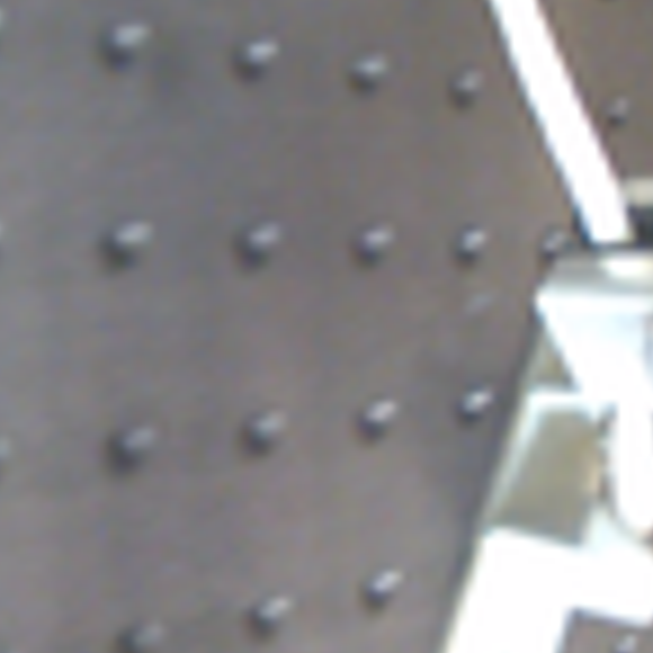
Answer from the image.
**Question:** The surface at (x=58, y=442) is how far from the camera?
**Answer:** Estimated at 14.7 centimetres.

**Question:** Has the surface at (x=263, y=603) got more than 41 centimetres of space between it and the camera?
**Answer:** No

**Question:** Hey, which is nearer the camera, the surface at (x=442, y=648) or the surface at (x=192, y=353)?
**Answer:** That would be the surface at (x=192, y=353).

**Question:** Camera-to-surface at (x=263, y=129) range?
**Answer:** Looks like 16.7 centimetres.

**Question:** From the camera, how far is the bracket at (x=559, y=541)?
**Answer:** It's about 17.6 centimetres away.

**Question:** Tell me how far it is between the surface at (x=263, y=129) and the bracket at (x=559, y=541).
**Answer:** I'd say 8.0 centimetres.

**Question:** Where along the depth axis is the surface at (x=40, y=13), counting from the camera?
**Answer:** It's about 14.5 centimetres away.

**Question:** Give me the range from the camera to the surface at (x=621, y=76).
**Answer:** Maybe 22.2 centimetres.

